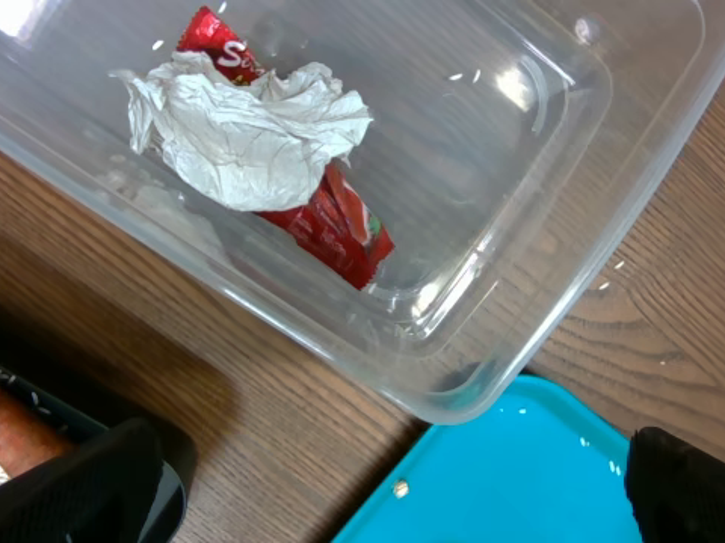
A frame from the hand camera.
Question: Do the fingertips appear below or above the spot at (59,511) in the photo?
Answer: above

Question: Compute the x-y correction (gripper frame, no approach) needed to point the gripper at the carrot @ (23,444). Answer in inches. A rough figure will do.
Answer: left: 7 in; down: 4 in

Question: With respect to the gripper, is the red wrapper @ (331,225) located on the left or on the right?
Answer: left

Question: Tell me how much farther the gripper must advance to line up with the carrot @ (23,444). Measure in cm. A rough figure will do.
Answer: 10 cm

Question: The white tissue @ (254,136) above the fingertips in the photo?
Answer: yes

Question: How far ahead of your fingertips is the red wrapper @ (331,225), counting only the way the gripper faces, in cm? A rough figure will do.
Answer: 14 cm

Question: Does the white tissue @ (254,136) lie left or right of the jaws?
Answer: left

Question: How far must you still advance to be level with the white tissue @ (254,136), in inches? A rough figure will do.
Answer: 5 in

